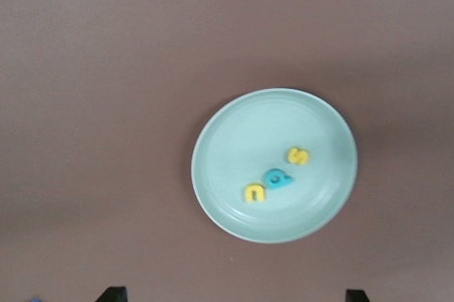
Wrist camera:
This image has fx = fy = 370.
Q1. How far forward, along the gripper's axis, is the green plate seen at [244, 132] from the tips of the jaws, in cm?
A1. Approx. 28.8 centimetres.

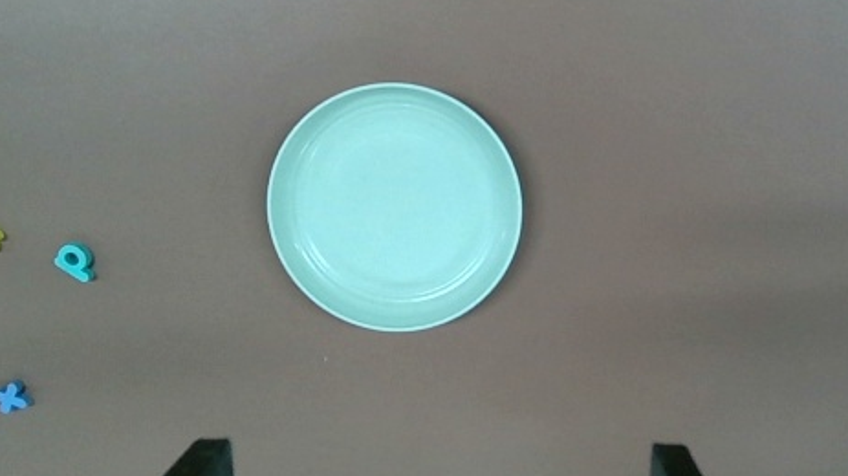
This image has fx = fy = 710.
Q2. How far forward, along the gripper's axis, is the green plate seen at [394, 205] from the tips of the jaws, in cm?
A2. Approx. 41.5 centimetres.

